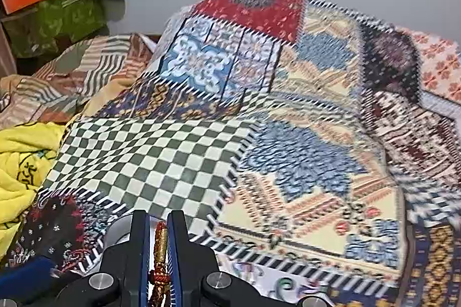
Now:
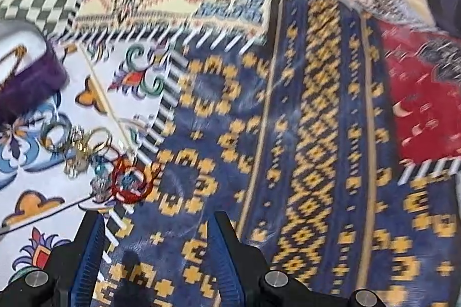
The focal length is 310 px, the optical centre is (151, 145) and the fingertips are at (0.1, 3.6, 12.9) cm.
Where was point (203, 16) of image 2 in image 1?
[352, 257]
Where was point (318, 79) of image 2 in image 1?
out of view
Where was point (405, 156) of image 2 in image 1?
out of view
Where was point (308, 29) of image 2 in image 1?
[429, 266]
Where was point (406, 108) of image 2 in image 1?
out of view
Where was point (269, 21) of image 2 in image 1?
[403, 262]
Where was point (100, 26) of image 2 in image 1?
[248, 242]
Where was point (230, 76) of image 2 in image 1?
out of view
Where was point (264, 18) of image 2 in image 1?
[400, 263]
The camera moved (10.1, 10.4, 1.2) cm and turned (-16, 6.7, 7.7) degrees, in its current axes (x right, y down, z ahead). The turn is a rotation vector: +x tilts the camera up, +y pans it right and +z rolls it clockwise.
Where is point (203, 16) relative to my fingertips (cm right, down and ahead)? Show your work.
Match in image 1: (352, 257)
Lens distortion: too large to triangulate
Depth ≈ 21.2 cm
Right of the camera ≈ 3.8 cm
Down from the camera ≈ -9.5 cm
Offset = (right, down, depth) - fingertips = (3.8, -9.5, 21.2) - (0.1, 3.6, 12.9) = (3.7, -13.1, 8.3) cm
Would closing now pinch that exact spot? no
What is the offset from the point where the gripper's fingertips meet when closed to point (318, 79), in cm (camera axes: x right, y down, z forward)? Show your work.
Match in image 1: out of view, so can't triangulate
Depth ≈ 18.3 cm
Right of the camera ≈ 11.3 cm
Down from the camera ≈ -4.4 cm
Offset = (right, down, depth) - fingertips = (11.3, -4.4, 18.3) - (0.1, 3.6, 12.9) = (11.2, -8.0, 5.4) cm
Would closing now pinch that exact spot? no
